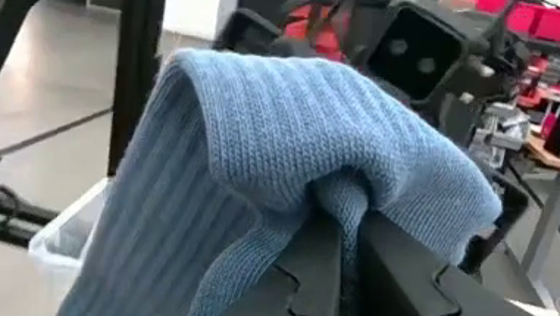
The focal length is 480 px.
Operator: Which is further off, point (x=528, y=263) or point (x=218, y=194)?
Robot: point (x=528, y=263)
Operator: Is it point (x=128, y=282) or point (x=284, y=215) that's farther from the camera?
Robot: point (x=128, y=282)
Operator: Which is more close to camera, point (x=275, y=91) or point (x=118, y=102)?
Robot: point (x=275, y=91)
